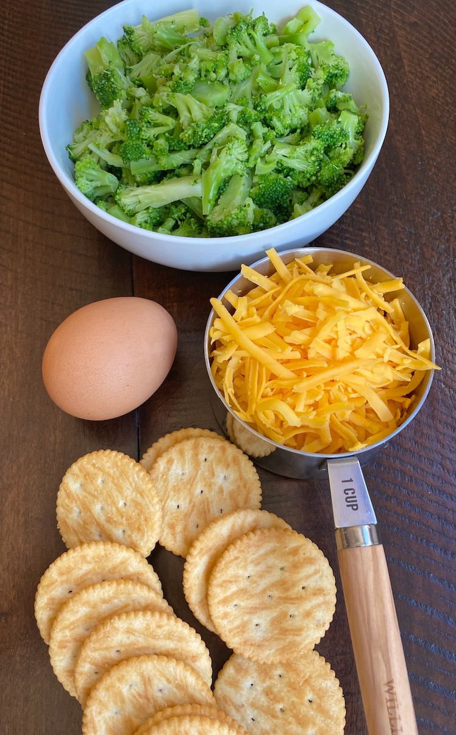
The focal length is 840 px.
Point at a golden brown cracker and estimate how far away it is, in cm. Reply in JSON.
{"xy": [139, 644], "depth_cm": 29.5}
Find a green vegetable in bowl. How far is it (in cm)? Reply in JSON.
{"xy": [217, 125], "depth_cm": 29.9}
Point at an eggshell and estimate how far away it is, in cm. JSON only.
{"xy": [108, 356], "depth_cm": 30.1}
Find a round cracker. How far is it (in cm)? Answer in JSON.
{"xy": [272, 595], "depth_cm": 30.6}
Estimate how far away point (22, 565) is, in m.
0.32
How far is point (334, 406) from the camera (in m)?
0.28
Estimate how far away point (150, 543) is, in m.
0.31
